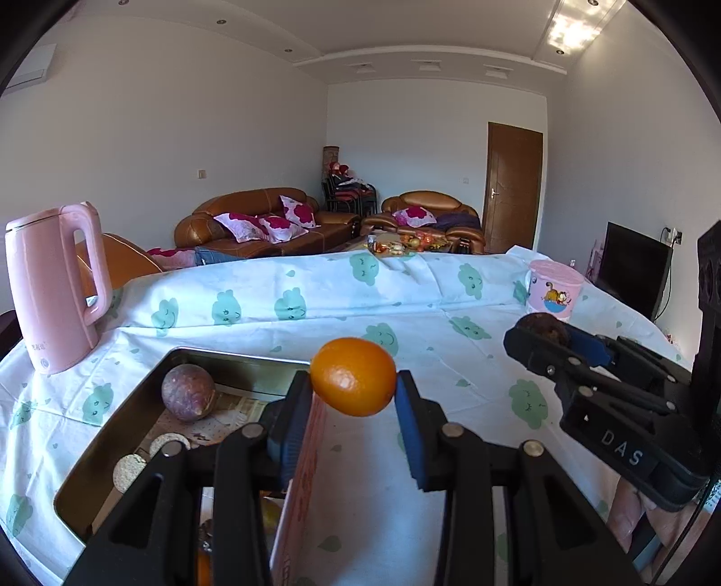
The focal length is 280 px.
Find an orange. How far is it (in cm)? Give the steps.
Location: (353, 375)
Edge pixels: (309, 372), (396, 381)
Apparent span = √((396 − 309)² + (381 − 372)²) = 87 px
Physical span ≈ 3.7 cm
Distance from the camera = focal length × physical span / apparent span = 280 × 3.7 / 87 = 11.9 cm
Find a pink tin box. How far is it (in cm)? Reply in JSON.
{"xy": [135, 406], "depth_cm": 16.0}
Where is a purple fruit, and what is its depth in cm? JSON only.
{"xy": [187, 392], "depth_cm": 18.1}
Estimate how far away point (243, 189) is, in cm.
271.7
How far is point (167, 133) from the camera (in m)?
1.648
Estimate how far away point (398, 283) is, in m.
0.400
